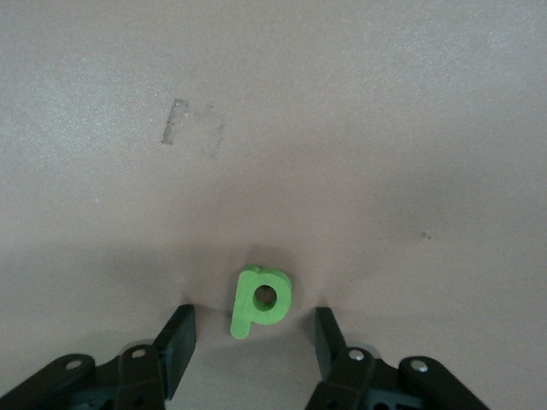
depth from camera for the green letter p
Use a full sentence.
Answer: The z-distance from the camera to the green letter p is 13.8cm.
